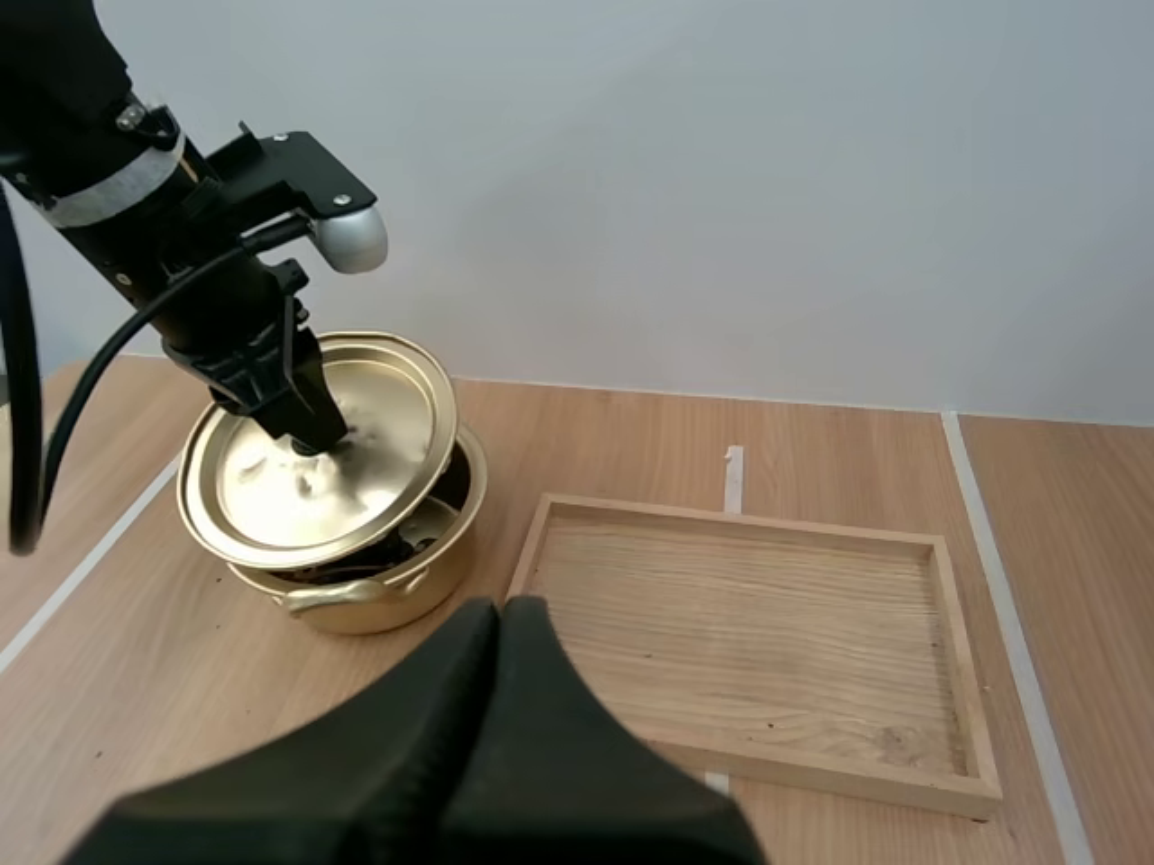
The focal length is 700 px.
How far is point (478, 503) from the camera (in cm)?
41.9
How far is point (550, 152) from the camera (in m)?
0.475
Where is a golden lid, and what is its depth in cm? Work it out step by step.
Location: (274, 509)
Endpoints: (196, 536), (446, 376)
Size in pixels = √((446 - 196)² + (536 - 376)²) = 297 px
Real size ≈ 16.4 cm
Distance = focal length × real size / size in pixels = 700 × 16.4 / 297 = 38.7 cm
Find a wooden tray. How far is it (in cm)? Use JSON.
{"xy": [767, 649], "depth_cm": 40.4}
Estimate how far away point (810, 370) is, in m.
0.554
